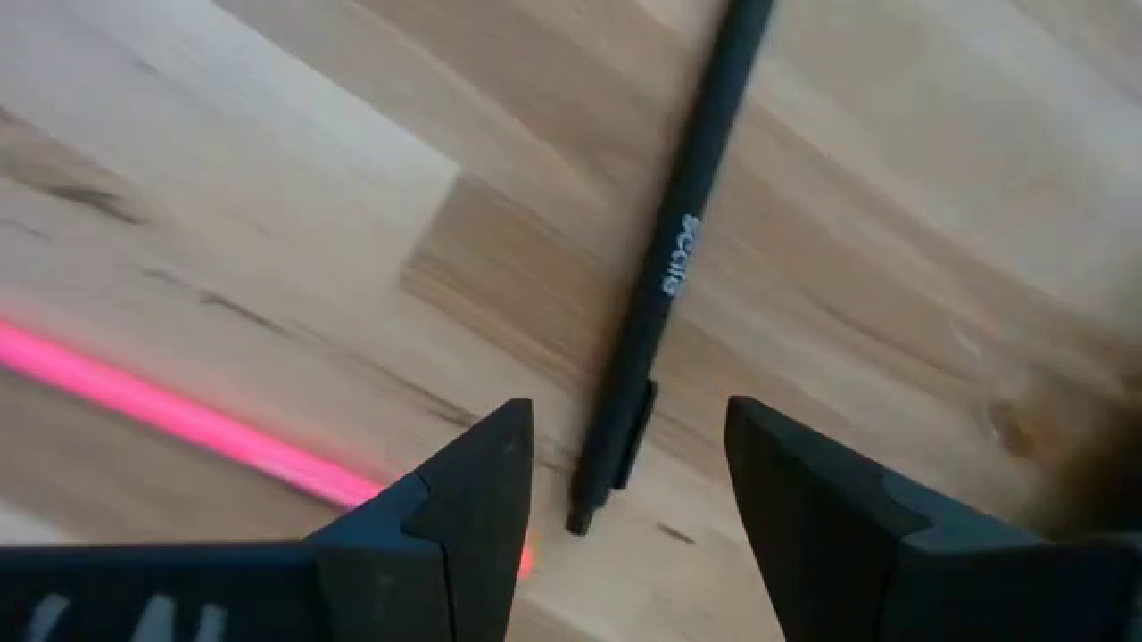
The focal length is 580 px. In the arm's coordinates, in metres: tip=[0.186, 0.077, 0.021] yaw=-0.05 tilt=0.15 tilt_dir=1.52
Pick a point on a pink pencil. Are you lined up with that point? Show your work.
Pink pencil: pixel (161, 409)
Going straight down, the gripper lands at: (625, 373)
Gap right in the image ≈ -0.113 m
Gap up in the image ≈ -0.010 m
Image right, in the arm's axes = (cos(yaw), sin(yaw)) = (cos(-0.05), sin(-0.05)) = (0.999, -0.050)
Image up, in the arm's axes = (-sin(yaw), cos(yaw)) = (0.050, 0.999)
Move = gap right * image right + gap up * image up = -0.113 * (0.999, -0.050) + (-0.010) * (0.050, 0.999) = (-0.113, -0.004) m
Target = tip + move = (0.186, 0.077) + (-0.113, -0.004) = (0.073, 0.073) m
Distance to move = sqrt((-0.113)^2 + (-0.004)^2) = 0.113 m
Lined up (within 0.02 m)? 0.113 >= 0.02, so no
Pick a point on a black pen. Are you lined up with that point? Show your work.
Black pen: pixel (675, 268)
Going straight down, the gripper lands at: (625, 373)
Gap right in the image ≈ 0.011 m
Gap up in the image ≈ 0.025 m
Image right, in the arm's axes = (cos(yaw), sin(yaw)) = (cos(-0.05), sin(-0.05)) = (0.999, -0.050)
Image up, in the arm's axes = (-sin(yaw), cos(yaw)) = (0.050, 0.999)
Move = gap right * image right + gap up * image up = 0.011 * (0.999, -0.050) + 0.025 * (0.050, 0.999) = (0.012, 0.024) m
Target = tip + move = (0.186, 0.077) + (0.012, 0.024) = (0.198, 0.101) m
Distance to move = sqrt(0.012^2 + 0.024^2) = 0.027 m
Lined up (within 0.02 m)? 0.027 >= 0.02, so no
